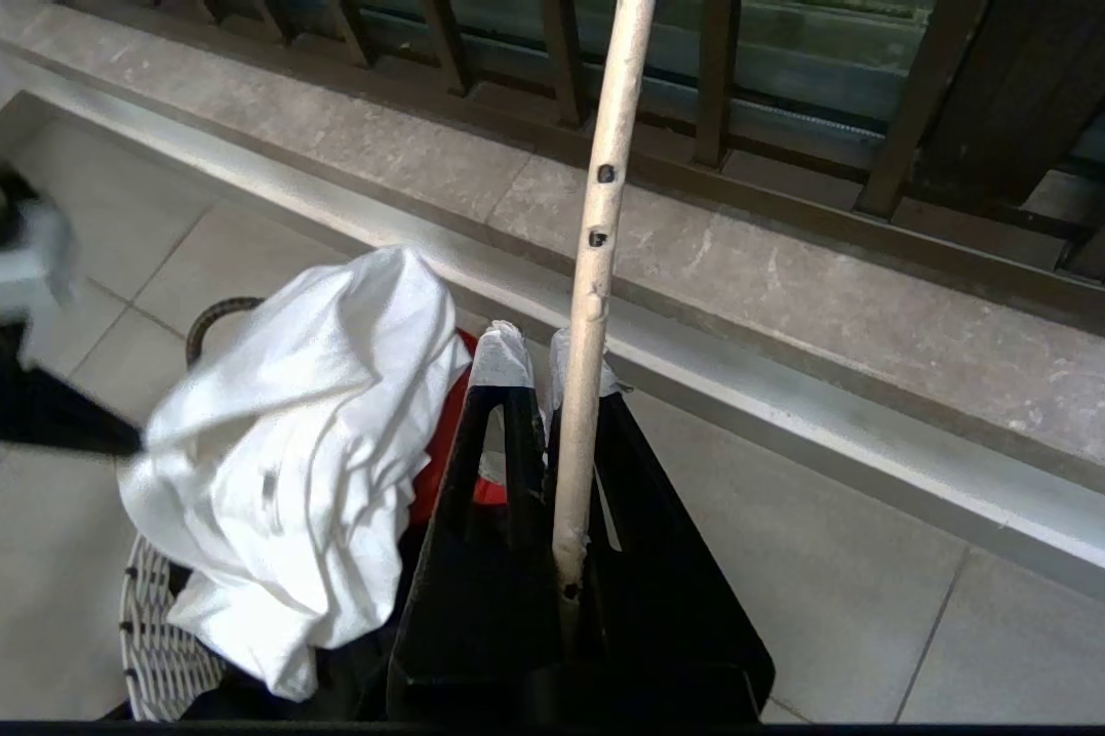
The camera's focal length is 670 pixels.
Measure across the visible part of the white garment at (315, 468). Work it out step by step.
Physical size ≈ 28.0 cm
Opposite edges: (169, 614), (454, 330)
Size in pixels = √((454 - 169)² + (614 - 330)²) = 402 px
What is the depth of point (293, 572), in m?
0.40
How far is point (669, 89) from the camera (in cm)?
56.5
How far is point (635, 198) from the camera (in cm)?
60.0
